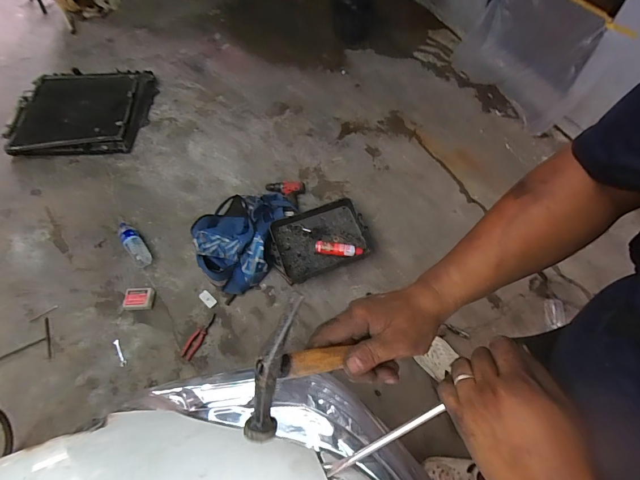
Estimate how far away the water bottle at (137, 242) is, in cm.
151.9
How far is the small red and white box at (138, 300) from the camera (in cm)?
141.9
